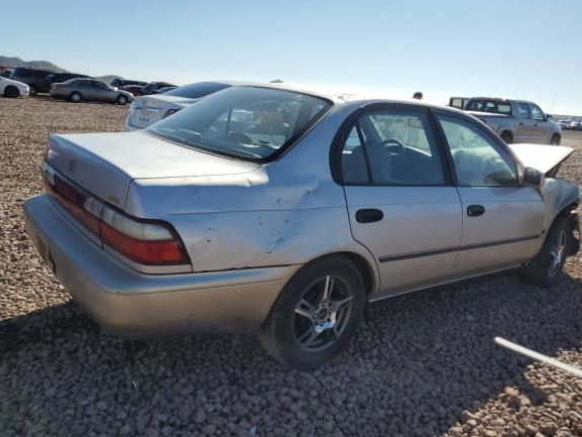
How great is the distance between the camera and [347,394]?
8.81ft

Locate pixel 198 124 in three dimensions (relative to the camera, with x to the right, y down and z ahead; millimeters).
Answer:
(-600, -607, 3200)

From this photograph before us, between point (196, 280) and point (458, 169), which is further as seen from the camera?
point (458, 169)

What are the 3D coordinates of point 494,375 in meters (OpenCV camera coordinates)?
(1.26, 0.97, 3.02)

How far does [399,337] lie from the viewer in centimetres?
334

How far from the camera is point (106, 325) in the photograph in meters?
2.29

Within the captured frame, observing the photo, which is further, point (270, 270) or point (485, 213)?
point (485, 213)

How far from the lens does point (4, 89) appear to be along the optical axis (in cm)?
2398

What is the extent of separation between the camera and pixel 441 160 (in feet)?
10.9

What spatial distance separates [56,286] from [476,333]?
304 centimetres

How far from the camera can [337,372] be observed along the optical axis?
2.87 meters

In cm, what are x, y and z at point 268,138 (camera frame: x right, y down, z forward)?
(-13, -45, 280)

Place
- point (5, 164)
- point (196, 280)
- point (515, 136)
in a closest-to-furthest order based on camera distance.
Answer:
point (196, 280) → point (5, 164) → point (515, 136)

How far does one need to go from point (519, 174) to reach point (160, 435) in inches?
123

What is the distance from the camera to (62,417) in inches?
91.0

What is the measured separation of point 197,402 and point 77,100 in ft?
90.6

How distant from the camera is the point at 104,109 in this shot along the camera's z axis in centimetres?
2297

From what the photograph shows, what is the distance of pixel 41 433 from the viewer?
220cm

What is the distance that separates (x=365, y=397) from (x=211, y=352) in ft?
3.08

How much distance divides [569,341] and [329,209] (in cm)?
226

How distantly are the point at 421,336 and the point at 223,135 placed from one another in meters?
1.90

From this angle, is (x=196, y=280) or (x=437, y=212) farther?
(x=437, y=212)

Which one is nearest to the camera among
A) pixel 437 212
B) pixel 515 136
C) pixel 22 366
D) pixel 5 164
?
pixel 22 366
